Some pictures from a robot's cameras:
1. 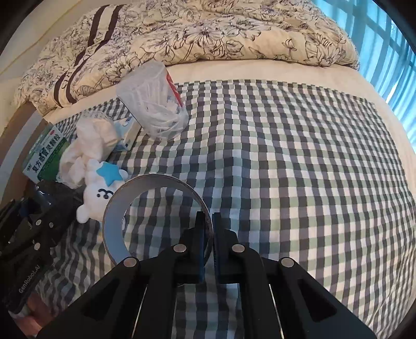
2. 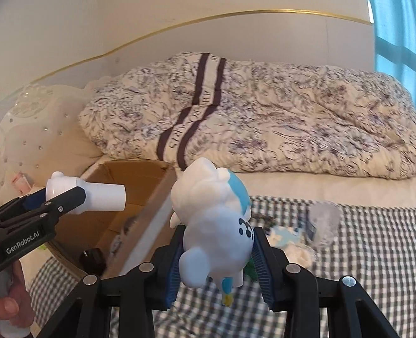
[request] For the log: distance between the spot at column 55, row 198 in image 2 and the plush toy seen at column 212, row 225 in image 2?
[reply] Roughly 151 mm.
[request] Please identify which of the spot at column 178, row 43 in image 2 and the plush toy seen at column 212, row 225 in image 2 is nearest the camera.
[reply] The plush toy seen at column 212, row 225 in image 2.
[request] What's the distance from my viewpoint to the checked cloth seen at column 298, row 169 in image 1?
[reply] Roughly 152 mm.
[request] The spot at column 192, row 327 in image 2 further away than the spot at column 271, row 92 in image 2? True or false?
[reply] False.
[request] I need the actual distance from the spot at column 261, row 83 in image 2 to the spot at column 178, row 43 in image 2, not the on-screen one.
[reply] Roughly 765 mm.
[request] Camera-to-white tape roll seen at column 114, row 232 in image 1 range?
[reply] Roughly 112 mm.
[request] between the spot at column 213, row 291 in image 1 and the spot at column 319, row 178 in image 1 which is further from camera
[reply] The spot at column 319, row 178 in image 1.
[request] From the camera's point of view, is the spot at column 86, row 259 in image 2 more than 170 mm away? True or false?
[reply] True.
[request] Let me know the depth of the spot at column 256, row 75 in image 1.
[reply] Roughly 249 mm.
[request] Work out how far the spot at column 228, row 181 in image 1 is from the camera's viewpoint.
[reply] Roughly 152 mm.
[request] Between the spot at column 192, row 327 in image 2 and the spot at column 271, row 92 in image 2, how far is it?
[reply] Roughly 818 mm.
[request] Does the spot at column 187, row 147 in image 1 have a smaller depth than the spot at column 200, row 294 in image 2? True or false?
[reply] True.
